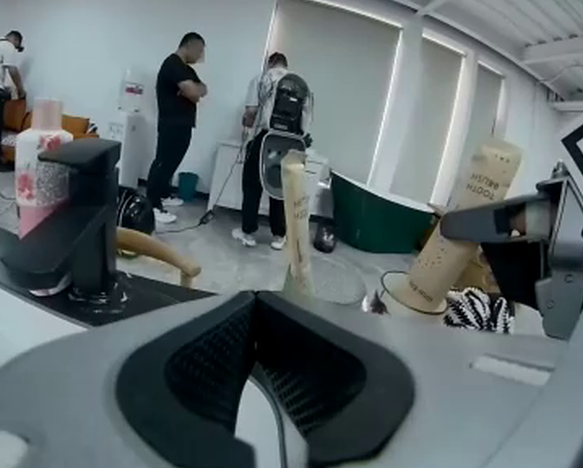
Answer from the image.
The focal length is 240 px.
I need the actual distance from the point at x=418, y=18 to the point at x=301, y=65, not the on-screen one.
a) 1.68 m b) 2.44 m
a) 1.68 m
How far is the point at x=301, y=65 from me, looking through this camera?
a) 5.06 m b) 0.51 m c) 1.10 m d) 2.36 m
d) 2.36 m
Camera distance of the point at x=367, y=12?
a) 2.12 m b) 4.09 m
a) 2.12 m
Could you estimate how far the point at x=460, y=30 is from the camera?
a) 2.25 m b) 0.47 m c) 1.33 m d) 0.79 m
a) 2.25 m
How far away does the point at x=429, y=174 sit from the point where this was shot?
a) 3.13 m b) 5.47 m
a) 3.13 m
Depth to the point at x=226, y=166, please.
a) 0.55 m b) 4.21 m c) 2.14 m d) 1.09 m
c) 2.14 m
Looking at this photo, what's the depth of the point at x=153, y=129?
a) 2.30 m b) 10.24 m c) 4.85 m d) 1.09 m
a) 2.30 m
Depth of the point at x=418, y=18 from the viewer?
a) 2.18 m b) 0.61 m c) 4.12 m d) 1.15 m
a) 2.18 m
